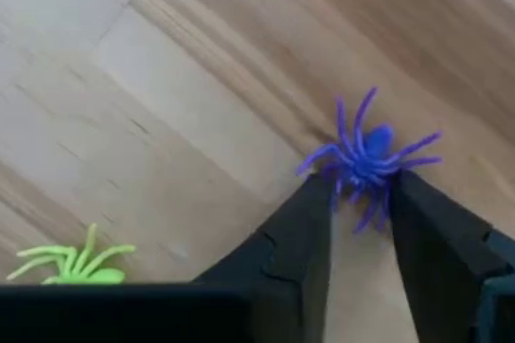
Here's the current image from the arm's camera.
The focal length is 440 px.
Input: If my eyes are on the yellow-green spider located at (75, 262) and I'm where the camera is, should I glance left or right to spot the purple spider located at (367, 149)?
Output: right
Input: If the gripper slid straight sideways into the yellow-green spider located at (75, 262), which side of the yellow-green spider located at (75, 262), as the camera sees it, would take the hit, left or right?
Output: right
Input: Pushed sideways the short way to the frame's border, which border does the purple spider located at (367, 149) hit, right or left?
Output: right
